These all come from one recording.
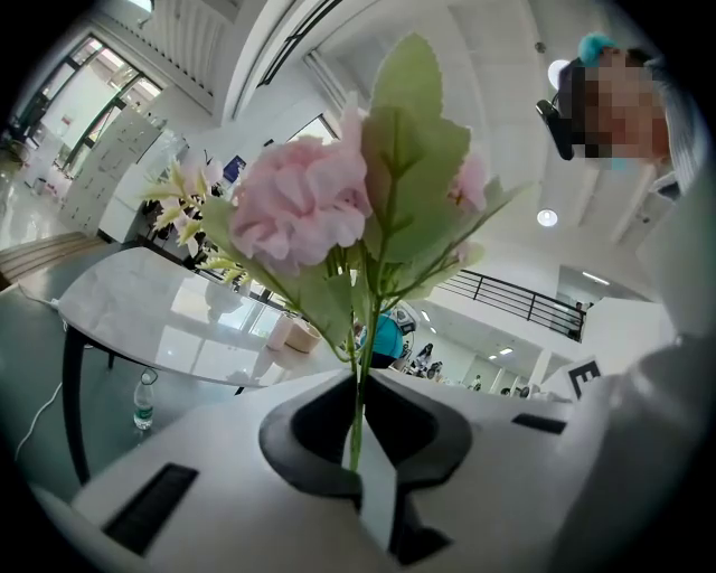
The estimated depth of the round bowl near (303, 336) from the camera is 25.8 in.
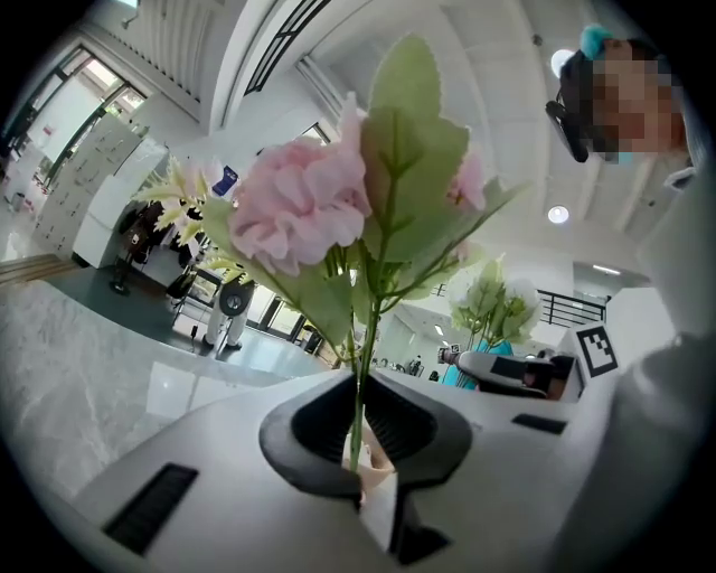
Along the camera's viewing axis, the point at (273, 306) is 131.7 in out.
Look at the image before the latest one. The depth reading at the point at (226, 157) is 80.8 in.
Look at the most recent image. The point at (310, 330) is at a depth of 158.4 in.
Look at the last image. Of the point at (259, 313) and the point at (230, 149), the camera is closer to the point at (230, 149).
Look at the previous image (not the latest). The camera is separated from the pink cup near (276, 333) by 20.9 in.
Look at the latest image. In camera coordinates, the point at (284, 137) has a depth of 96.9 in.
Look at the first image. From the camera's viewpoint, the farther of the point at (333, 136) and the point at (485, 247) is the point at (485, 247).
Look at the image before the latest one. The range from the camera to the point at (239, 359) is 14.5 in.
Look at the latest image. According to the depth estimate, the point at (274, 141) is 92.8 in from the camera.
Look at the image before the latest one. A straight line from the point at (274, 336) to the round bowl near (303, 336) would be 5.7 in long.
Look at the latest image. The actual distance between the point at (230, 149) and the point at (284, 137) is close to 43.1 in.
